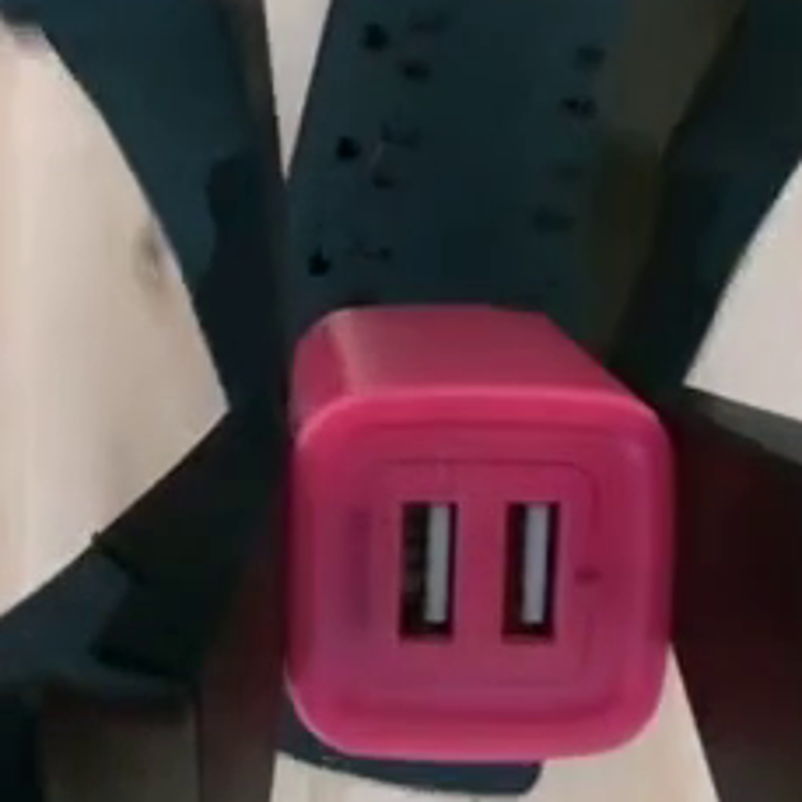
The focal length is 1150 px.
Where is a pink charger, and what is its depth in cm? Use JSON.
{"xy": [478, 530], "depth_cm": 9.2}
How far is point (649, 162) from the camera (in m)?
0.135
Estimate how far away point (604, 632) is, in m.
0.093
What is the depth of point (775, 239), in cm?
31.0
